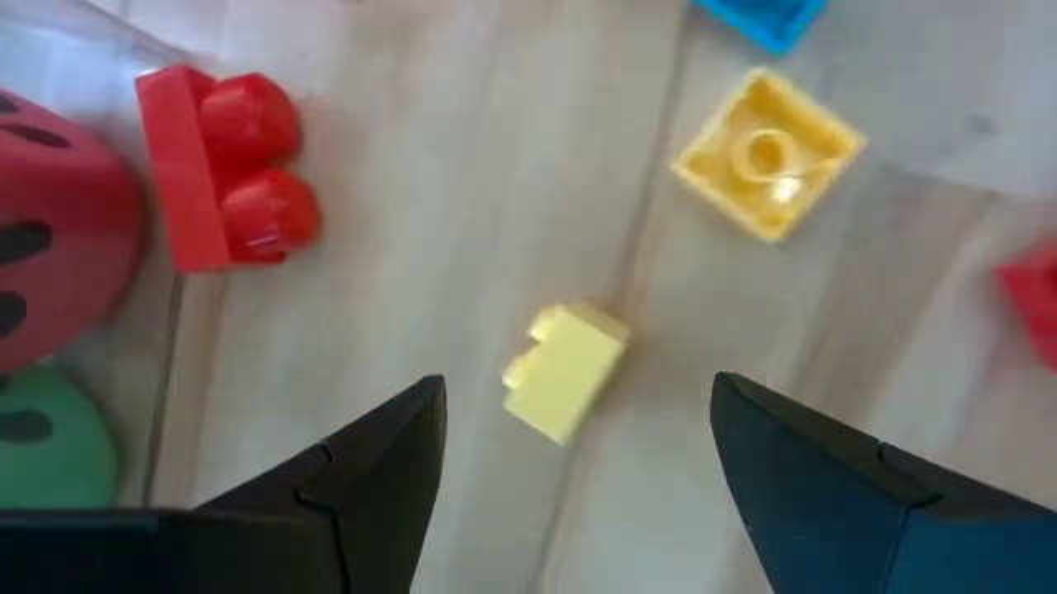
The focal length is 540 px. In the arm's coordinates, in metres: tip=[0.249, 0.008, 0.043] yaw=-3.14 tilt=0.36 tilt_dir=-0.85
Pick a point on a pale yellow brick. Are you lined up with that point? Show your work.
Pale yellow brick: pixel (565, 370)
Spot straight below the gripper: (602, 364)
Error right in the image ≈ -0.010 m
Error up in the image ≈ -0.002 m
Image right, in the arm's axes = (cos(yaw), sin(yaw)) = (cos(-3.14), sin(-3.14)) = (-1.000, -0.002)
Image up, in the arm's axes = (-sin(yaw), cos(yaw)) = (0.002, -1.000)
Move = error right × image right + error up × image up = -0.010 × (-1.000, -0.002) + (-0.002) × (0.002, -1.000) = (0.010, 0.002) m
Goal = tip + move = (0.249, 0.008) + (0.010, 0.002) = (0.259, 0.010) m
Length of the move = √(0.010² + 0.002²) = 0.010 m
Lined up (within 0.02 m)? 0.010 < 0.02, so yes
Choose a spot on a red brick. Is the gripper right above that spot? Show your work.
Red brick: pixel (223, 167)
Spot straight below the gripper: (602, 364)
Error right in the image ≈ -0.121 m
Error up in the image ≈ 0.057 m
Image right, in the arm's axes = (cos(yaw), sin(yaw)) = (cos(-3.14), sin(-3.14)) = (-1.000, -0.002)
Image up, in the arm's axes = (-sin(yaw), cos(yaw)) = (0.002, -1.000)
Move = error right × image right + error up × image up = -0.121 × (-1.000, -0.002) + 0.057 × (0.002, -1.000) = (0.121, -0.057) m
Goal = tip + move = (0.249, 0.008) + (0.121, -0.057) = (0.370, -0.049) m
Length of the move = √(0.121² + (-0.057)²) = 0.134 m
Lined up (within 0.02 m)? 0.134 ≥ 0.02, so no
